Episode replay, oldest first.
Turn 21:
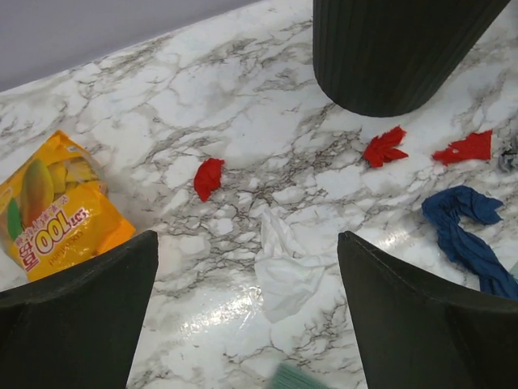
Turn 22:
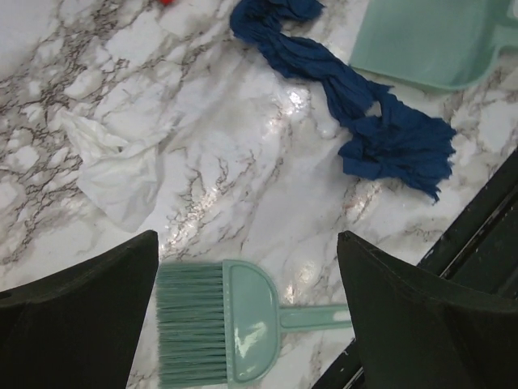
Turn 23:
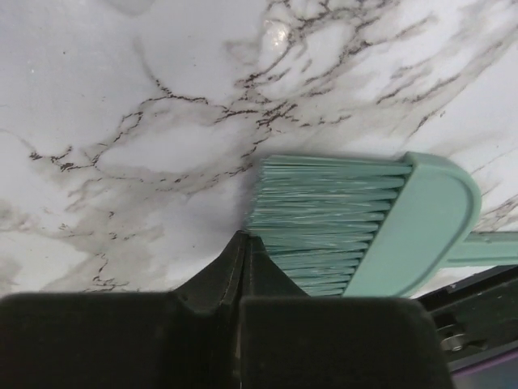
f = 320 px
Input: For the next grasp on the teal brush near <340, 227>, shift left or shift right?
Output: right
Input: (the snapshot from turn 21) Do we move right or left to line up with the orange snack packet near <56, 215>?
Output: Pretty sure it's left.
